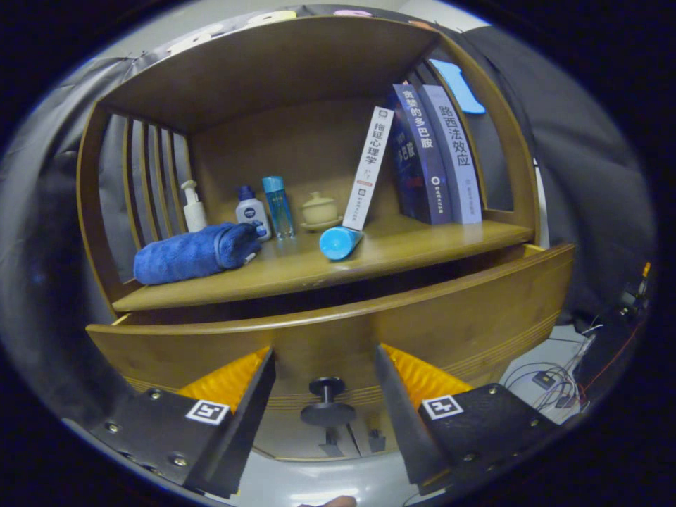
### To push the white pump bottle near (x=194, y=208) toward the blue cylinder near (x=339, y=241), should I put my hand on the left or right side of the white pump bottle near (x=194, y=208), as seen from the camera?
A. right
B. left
B.

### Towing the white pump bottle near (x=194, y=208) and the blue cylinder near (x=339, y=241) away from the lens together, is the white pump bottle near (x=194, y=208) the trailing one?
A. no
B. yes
A.

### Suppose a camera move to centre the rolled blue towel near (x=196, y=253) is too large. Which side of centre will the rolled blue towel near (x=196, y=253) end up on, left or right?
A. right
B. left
A.

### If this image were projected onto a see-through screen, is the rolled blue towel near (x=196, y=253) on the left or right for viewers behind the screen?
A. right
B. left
A.

